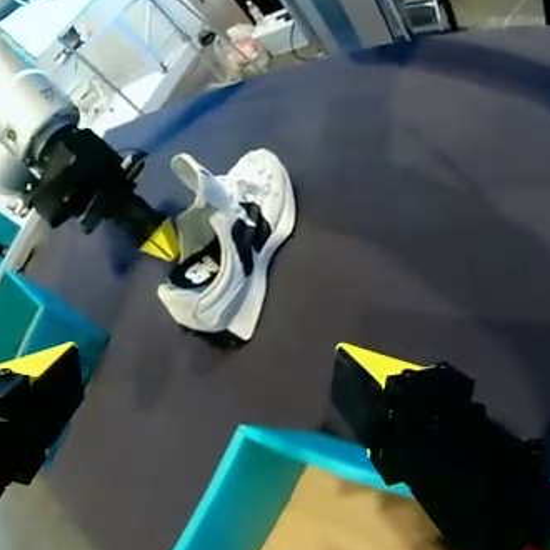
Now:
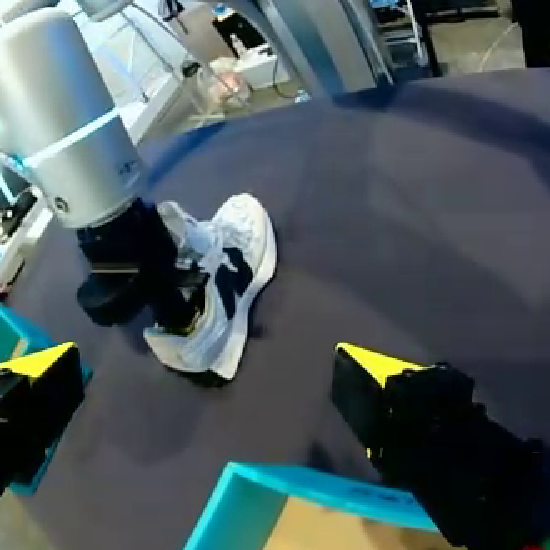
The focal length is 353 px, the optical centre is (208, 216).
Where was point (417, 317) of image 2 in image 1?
[442, 273]
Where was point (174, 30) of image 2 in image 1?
[189, 0]
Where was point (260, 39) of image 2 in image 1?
[277, 3]
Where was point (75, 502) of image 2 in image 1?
[91, 472]
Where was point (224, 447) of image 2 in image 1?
[240, 409]
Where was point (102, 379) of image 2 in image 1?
[119, 338]
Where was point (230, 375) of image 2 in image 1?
[248, 335]
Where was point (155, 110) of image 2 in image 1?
[174, 80]
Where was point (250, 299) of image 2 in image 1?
[269, 255]
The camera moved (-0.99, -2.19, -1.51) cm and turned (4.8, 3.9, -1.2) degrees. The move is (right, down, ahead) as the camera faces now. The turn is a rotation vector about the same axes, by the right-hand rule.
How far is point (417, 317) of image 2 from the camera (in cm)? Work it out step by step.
Match in image 1: (442, 273)
Lens distortion: too large to triangulate
Estimated depth ≈ 32.9 cm
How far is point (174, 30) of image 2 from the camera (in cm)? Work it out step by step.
Match in image 1: (189, 0)
Lens distortion: too large to triangulate
Estimated depth ≈ 317.2 cm
